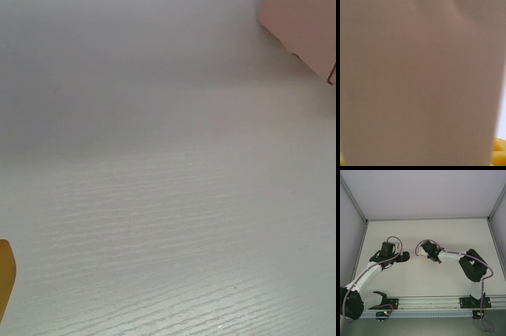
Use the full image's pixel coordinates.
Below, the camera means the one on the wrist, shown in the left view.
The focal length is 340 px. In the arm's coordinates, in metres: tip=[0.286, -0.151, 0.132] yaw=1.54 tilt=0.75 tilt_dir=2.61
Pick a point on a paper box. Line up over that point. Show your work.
Paper box: at (320, 20)
Spot straight below the gripper: (93, 222)
Offset right in the image ≈ 0.103 m
Offset up in the image ≈ 0.108 m
Image right, in the arm's axes = (cos(yaw), sin(yaw)) = (cos(1.54), sin(1.54)) = (0.031, 1.000)
Image up, in the arm's axes = (-sin(yaw), cos(yaw)) = (-1.000, 0.031)
Move = offset right × image right + offset up × image up = 0.103 × (0.031, 1.000) + 0.108 × (-1.000, 0.031) = (-0.105, 0.106) m
Target = tip + move = (0.286, -0.151) + (-0.105, 0.106) = (0.181, -0.045) m
Length of the move = √((-0.105)² + 0.106²) = 0.149 m
Lined up before moving (within 0.02 m)? 0.149 ≥ 0.02, so no
